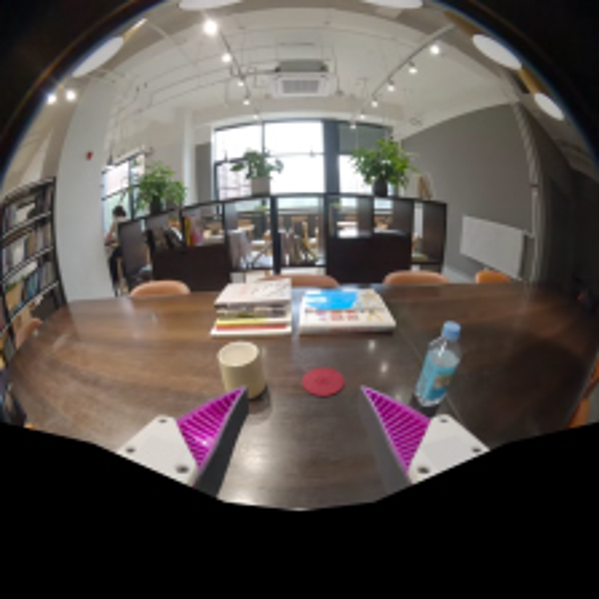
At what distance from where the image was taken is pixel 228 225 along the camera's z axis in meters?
1.727

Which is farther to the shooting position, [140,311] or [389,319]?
[140,311]

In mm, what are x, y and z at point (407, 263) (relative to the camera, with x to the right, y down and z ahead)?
(924, -304, 1848)

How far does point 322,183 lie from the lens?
5.638 meters

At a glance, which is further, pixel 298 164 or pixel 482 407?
pixel 298 164

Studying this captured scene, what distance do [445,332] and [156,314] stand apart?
3.136 feet

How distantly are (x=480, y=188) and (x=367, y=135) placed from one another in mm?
3898

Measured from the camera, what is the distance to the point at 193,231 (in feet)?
5.516

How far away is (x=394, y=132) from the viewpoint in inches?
191.48

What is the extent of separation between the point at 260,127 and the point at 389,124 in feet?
11.529

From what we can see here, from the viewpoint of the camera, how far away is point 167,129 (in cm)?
390.6

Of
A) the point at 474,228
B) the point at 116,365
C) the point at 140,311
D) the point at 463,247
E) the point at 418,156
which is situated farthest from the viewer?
the point at 418,156

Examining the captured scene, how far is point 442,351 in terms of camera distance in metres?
0.339

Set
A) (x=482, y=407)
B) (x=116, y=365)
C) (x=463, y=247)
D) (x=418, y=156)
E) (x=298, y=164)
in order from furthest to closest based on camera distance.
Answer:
(x=298, y=164), (x=418, y=156), (x=463, y=247), (x=116, y=365), (x=482, y=407)

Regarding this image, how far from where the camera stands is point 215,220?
214.55 inches

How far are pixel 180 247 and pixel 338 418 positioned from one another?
1866mm

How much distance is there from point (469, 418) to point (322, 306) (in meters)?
0.551

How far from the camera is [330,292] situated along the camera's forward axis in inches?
33.57

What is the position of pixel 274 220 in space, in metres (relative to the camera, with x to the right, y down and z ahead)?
(-0.191, -0.571, 1.637)

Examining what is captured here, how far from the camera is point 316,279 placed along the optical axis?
3.461 ft

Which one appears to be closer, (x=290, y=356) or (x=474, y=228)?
(x=290, y=356)

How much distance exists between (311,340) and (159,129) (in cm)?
659.3

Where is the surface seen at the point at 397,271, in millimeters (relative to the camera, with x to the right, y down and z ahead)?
(825, -234, 1868)
